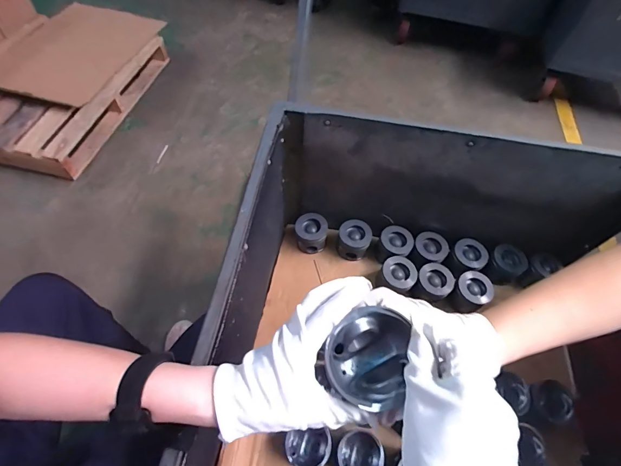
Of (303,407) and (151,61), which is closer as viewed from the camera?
(303,407)

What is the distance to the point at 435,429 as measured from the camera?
23.9 centimetres

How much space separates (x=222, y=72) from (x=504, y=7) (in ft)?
4.55

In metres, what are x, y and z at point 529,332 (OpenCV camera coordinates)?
(0.213, 0.097, 0.341)

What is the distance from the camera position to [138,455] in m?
0.46

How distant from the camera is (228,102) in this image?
63.73 inches

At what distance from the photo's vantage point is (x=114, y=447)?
1.534 feet

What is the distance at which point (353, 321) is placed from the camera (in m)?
0.31

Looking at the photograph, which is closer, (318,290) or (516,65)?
(318,290)

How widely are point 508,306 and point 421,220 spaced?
551 millimetres

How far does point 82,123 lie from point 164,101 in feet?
1.58

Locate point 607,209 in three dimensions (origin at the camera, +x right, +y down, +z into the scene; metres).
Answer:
(0.616, -0.048, 0.726)

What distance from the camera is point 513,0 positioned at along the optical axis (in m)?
1.61

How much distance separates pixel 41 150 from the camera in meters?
1.21

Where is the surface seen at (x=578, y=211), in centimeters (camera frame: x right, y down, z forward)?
(57.7, -4.6, 75.5)

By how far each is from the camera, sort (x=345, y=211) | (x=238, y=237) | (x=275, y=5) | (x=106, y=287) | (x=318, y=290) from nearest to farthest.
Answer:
1. (x=318, y=290)
2. (x=238, y=237)
3. (x=345, y=211)
4. (x=106, y=287)
5. (x=275, y=5)

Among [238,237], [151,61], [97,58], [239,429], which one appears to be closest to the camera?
[239,429]

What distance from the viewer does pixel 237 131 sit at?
1619 millimetres

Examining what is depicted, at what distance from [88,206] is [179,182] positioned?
13.30 inches

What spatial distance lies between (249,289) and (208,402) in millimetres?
538

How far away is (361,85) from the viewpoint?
1.62 meters

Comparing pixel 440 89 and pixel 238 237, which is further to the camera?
pixel 440 89

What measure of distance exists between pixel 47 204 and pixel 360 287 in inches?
51.83
